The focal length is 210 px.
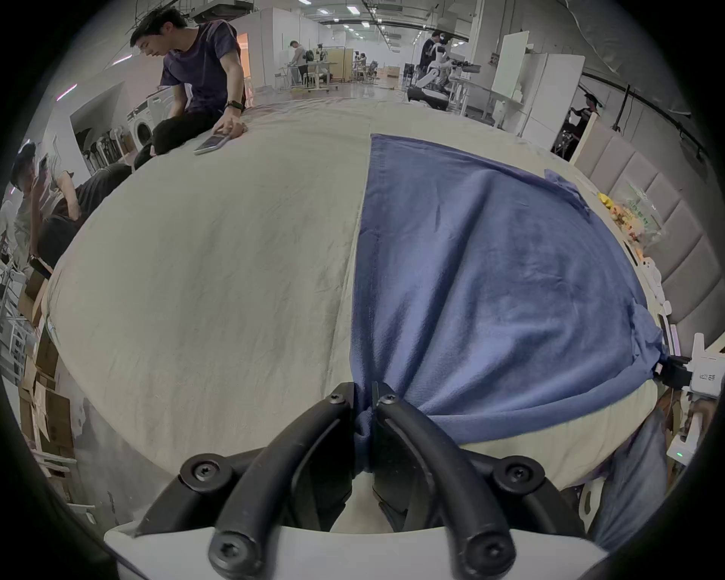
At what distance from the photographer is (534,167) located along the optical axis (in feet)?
1.378

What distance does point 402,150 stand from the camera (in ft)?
1.071

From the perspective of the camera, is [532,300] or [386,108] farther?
[386,108]

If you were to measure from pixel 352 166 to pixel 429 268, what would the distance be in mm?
205

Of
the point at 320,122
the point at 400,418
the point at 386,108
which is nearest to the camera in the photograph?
the point at 400,418

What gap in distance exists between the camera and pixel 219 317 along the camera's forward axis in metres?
0.151

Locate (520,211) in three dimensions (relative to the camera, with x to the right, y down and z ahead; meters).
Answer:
(0.240, -0.120, 0.256)

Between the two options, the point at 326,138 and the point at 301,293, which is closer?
the point at 301,293

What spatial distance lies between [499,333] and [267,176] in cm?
33.7

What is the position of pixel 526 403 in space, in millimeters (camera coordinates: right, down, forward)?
(126, 87, 119)

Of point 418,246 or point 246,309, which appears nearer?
point 246,309

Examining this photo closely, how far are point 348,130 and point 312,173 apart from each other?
224mm

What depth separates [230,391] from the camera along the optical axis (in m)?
0.122

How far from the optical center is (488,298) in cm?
16.8

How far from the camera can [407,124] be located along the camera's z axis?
0.445 m

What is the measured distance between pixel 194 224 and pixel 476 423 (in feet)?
1.151

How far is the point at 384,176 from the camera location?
0.267 m

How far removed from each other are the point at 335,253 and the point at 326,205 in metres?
0.074

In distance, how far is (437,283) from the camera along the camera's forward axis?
16.7 centimetres

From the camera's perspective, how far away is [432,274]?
0.173 meters

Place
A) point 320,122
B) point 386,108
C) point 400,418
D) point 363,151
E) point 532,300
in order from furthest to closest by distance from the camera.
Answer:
point 386,108 > point 320,122 > point 363,151 > point 532,300 > point 400,418

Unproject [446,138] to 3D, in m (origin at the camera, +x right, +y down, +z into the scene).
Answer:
(0.202, -0.369, 0.410)

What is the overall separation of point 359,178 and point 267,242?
152 mm
